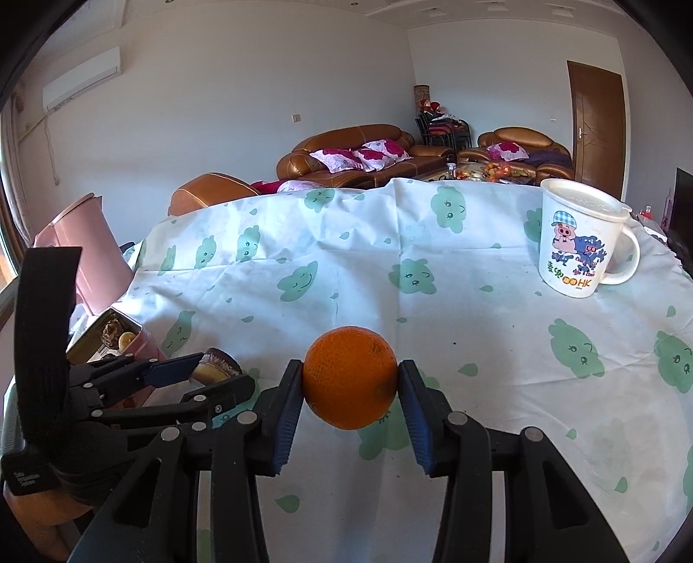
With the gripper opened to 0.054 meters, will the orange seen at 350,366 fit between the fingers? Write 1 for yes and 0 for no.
1
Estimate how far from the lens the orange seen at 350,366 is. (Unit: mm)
The orange seen at 350,366 sits about 103 millimeters away.
